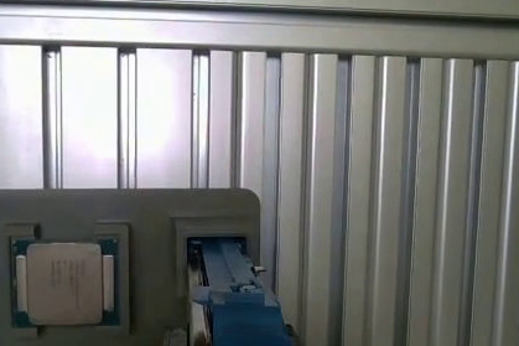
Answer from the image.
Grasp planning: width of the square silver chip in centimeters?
3.6

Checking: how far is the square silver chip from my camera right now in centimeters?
24.4

